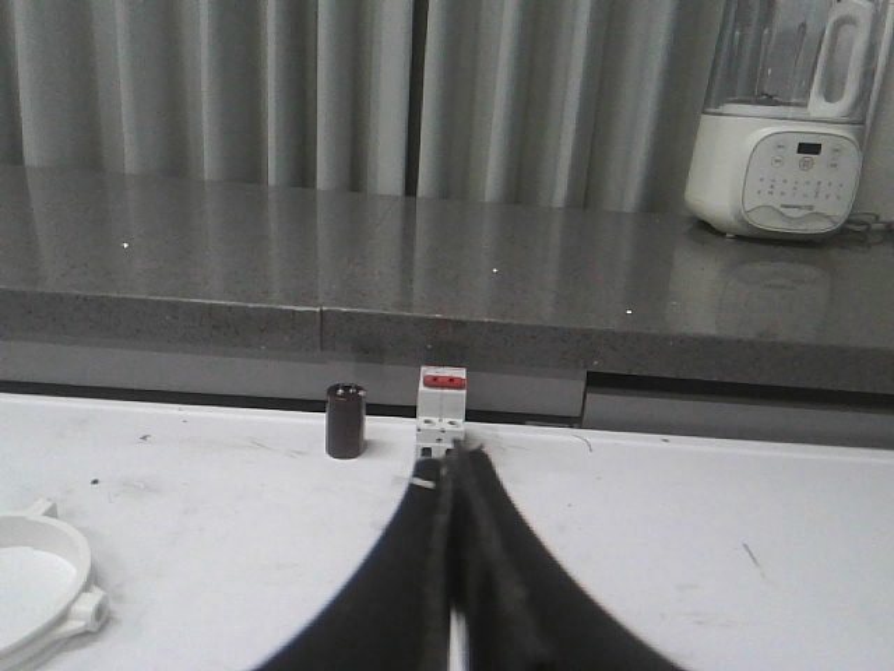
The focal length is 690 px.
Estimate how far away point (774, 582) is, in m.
0.424
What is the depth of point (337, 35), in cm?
109.7
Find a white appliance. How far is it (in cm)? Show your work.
Pixel: (777, 157)
Edge pixels: (707, 95), (865, 129)
Span in pixels = √((865 - 707)² + (129 - 95)²) = 162 px
Physical span ≈ 21.8 cm
Distance = focal length × physical span / span in pixels = 690 × 21.8 / 162 = 92.9 cm
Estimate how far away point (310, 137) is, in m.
1.181
